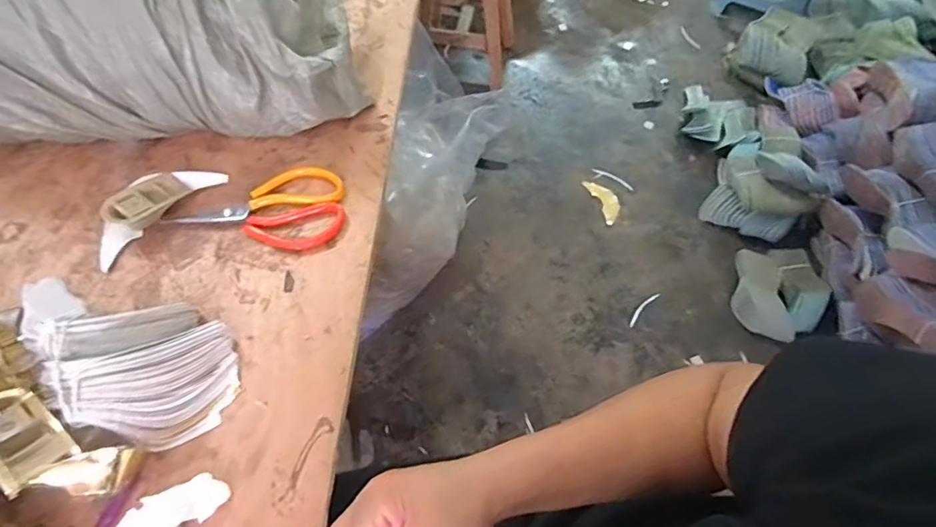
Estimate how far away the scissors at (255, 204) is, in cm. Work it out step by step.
Opposite edges: (162, 222), (345, 191)
Real span across the line of sight ~ 20.3 cm
Span in pixels = sqrt((345 - 162)**2 + (222 - 191)**2) = 186 px
Focal length ~ 510 px
Distance = focal length * real span / span in pixels = 510 * 20.3 / 186 = 55.7 cm
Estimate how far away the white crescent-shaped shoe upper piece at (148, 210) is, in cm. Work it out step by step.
Opposite edges: (100, 269), (227, 174)
Real span across the line of sight ~ 17.3 cm
Span in pixels = sqrt((227 - 100)**2 + (269 - 174)**2) = 159 px
Distance = focal length * real span / span in pixels = 510 * 17.3 / 159 = 55.5 cm
